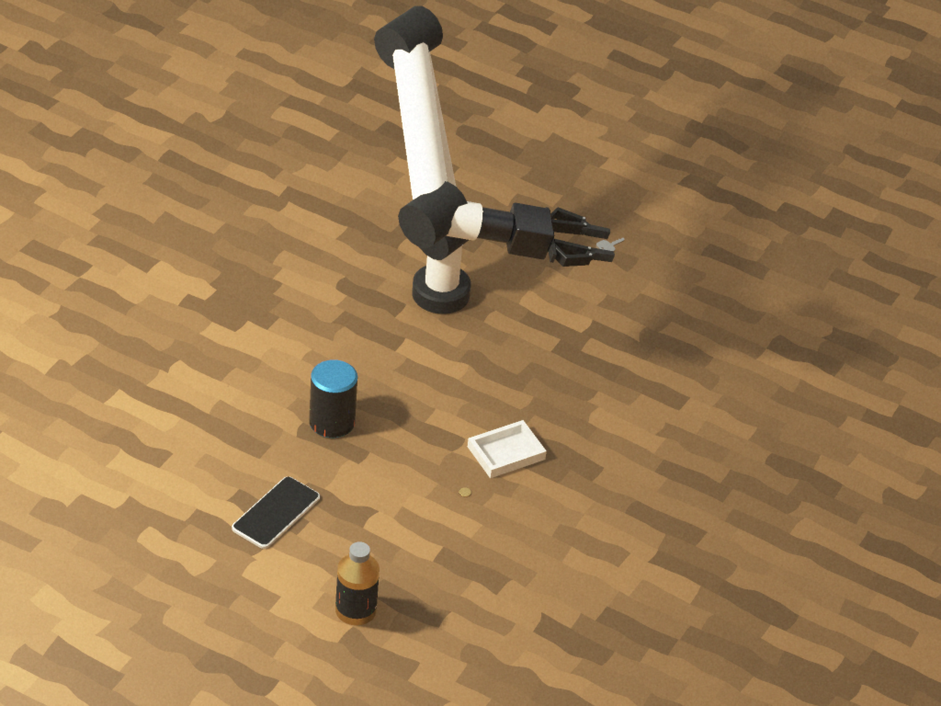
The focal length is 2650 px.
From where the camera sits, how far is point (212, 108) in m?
4.83

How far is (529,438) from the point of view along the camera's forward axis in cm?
425.7

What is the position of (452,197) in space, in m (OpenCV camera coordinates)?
(-0.027, -0.239, 4.067)

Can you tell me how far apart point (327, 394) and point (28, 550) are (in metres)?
0.52

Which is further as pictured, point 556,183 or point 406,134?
point 556,183

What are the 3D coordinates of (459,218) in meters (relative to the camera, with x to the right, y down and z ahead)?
(-0.016, -0.206, 4.066)

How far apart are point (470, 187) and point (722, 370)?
609mm

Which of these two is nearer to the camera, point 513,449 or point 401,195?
point 513,449

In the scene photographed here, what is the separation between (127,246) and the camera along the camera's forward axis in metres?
4.54

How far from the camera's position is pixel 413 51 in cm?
417.5

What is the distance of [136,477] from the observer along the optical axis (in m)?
4.15

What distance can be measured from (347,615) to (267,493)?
0.28m

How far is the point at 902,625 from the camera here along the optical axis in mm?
4044

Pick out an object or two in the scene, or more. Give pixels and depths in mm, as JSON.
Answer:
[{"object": "tray", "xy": [506, 449], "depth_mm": 4251}, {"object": "bottle", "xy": [357, 586], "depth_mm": 3903}]

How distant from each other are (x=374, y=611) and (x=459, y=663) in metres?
0.15

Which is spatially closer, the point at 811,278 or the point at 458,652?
the point at 458,652

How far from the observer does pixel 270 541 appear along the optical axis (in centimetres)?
406.3

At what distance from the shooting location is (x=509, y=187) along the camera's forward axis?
4.73 metres
